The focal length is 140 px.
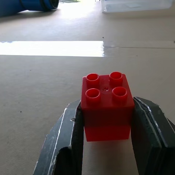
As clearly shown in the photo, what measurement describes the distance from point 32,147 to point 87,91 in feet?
0.207

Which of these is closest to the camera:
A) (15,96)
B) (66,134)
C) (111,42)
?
(66,134)

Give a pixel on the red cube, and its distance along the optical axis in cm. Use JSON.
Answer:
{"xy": [106, 105], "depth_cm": 8.0}

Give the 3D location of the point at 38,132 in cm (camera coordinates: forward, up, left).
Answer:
(11.8, -3.6, 3.9)

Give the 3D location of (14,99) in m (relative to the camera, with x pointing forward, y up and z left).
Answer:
(0.156, -0.013, 0.077)

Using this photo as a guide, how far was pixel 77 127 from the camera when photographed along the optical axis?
6.9 cm

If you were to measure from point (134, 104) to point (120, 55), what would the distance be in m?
0.132

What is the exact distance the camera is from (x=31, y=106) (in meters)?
0.144

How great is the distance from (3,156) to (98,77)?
0.288ft

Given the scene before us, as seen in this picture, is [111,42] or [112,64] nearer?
[112,64]

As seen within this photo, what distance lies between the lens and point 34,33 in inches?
12.29

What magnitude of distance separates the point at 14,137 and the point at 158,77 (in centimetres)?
14.7

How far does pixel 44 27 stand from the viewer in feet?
1.098

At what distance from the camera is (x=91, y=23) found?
12.61 inches

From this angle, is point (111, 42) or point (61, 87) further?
point (111, 42)

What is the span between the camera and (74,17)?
1.232 ft

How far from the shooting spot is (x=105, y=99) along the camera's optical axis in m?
0.083

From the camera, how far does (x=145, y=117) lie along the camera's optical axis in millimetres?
67
